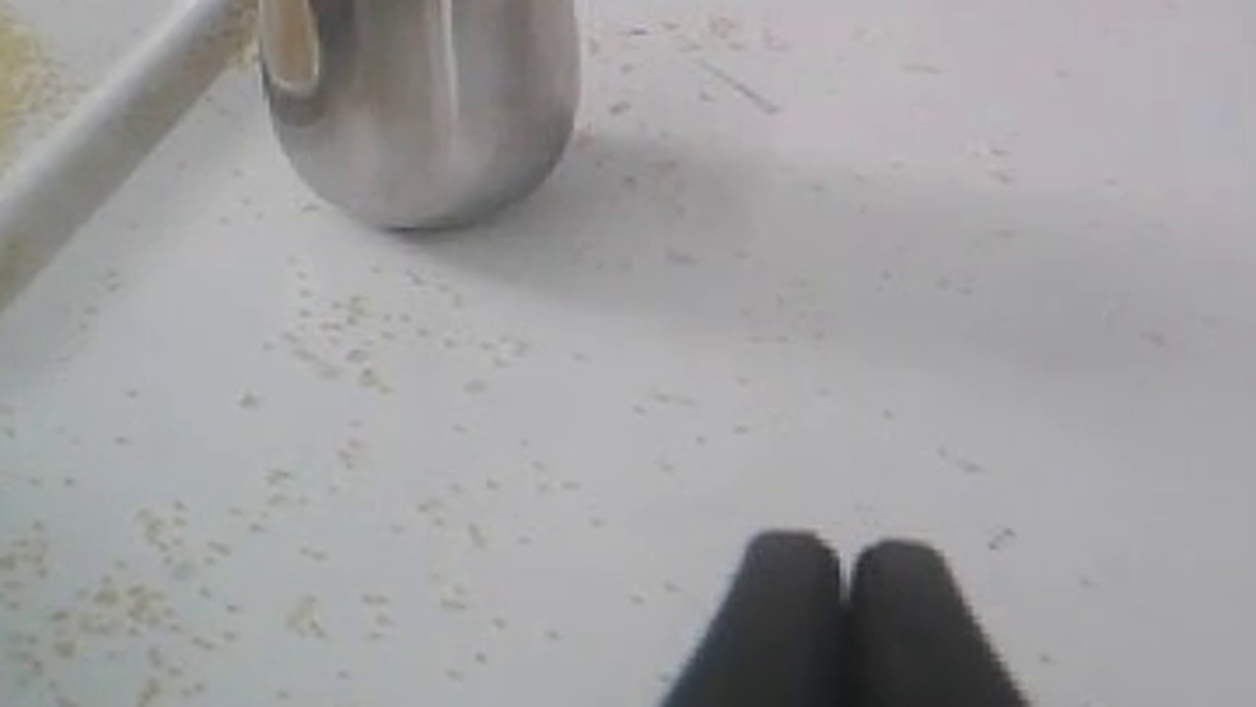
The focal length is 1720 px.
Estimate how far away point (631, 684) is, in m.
0.327
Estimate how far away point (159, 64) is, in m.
0.473
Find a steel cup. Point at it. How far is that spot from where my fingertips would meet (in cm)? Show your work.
Where the fingertips would meet: at (839, 656), depth ~ 12.0 cm
Steel cup: at (421, 36), depth ~ 38.6 cm
Forward = object depth - fingertip depth = 38.6 - 12.0 = 26.6 cm
Right of the fingertips ~ -9.4 cm
Down from the fingertips ~ -6.8 cm
Distance = sqrt(forward**2 + right**2 + down**2) = sqrt(26.6**2 + (-9.4)**2 + (-6.8)**2) = 29.0 cm
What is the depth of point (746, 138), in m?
0.482
